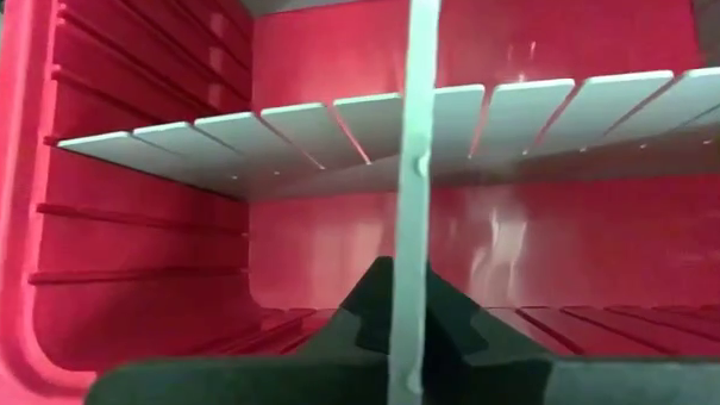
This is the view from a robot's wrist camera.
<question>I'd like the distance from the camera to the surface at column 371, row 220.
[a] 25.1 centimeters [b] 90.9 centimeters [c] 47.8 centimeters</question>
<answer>[a]</answer>
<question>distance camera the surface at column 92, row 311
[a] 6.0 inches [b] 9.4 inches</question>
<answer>[a]</answer>
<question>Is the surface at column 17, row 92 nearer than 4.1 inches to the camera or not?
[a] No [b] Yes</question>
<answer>[a]</answer>
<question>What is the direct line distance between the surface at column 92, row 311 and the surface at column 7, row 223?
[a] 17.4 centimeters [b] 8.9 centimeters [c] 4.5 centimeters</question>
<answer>[c]</answer>
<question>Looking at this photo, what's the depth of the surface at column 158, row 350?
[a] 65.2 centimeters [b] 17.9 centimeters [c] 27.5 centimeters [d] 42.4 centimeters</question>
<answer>[b]</answer>
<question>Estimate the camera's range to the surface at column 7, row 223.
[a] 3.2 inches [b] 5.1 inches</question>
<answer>[b]</answer>
